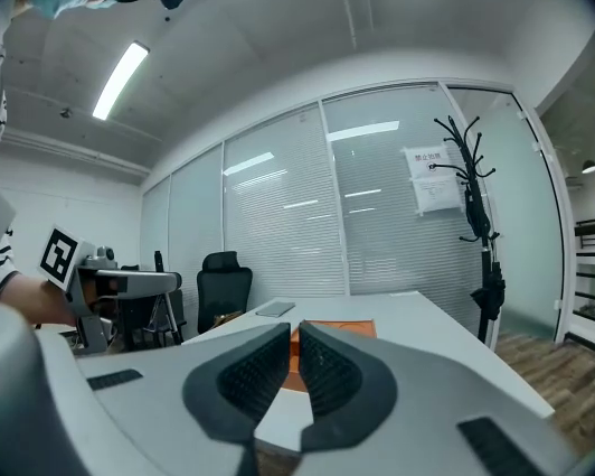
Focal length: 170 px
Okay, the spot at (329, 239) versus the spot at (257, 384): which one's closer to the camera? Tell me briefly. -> The closer one is the spot at (257, 384).
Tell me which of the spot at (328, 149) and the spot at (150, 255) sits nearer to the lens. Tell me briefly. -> The spot at (328, 149), by the look of it.
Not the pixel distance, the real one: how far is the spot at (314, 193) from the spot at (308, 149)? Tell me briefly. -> About 0.39 metres apart.
